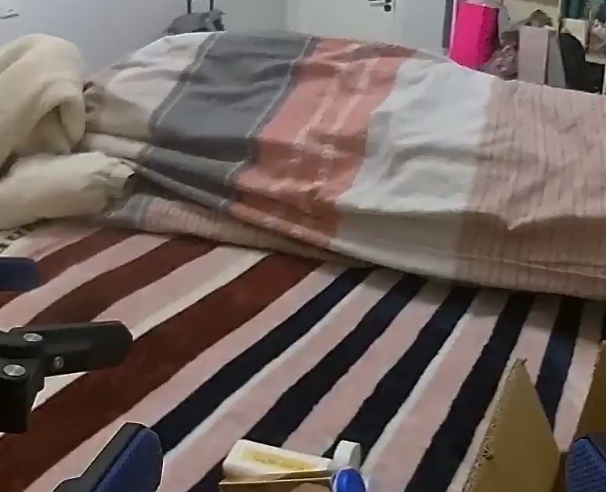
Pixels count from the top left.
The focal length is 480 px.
**Guess how far the point at (x=546, y=386) is from the lens.
(1) 21 cm
(2) 43 cm
(3) 88 cm**
2

**If you measured straight from the point at (x=546, y=386) to the point at (x=14, y=422) with a ruler, what would you get?
(1) 46 cm
(2) 71 cm
(3) 30 cm
(4) 20 cm**
1

**What distance separates the point at (x=568, y=242) from the camera?
(1) 49 cm
(2) 153 cm
(3) 86 cm
(4) 27 cm**
1

**Camera-to-point at (x=177, y=212) range?
(1) 72 cm
(2) 102 cm
(3) 145 cm**
1

**Looking at this photo, is the point at (x=12, y=70) farther from the camera than the point at (x=451, y=236)?
(1) Yes
(2) No**
1

**distance from camera to the point at (x=14, y=422)?
(1) 18 cm
(2) 12 cm
(3) 8 cm
(4) 6 cm**
2

**Compute the norm of the vector from the point at (x=12, y=70) to the point at (x=177, y=212).
(1) 44 cm
(2) 28 cm
(3) 69 cm**
1

**Estimate the camera's range to the point at (x=519, y=131).
(1) 58 cm
(2) 13 cm
(3) 27 cm**
1

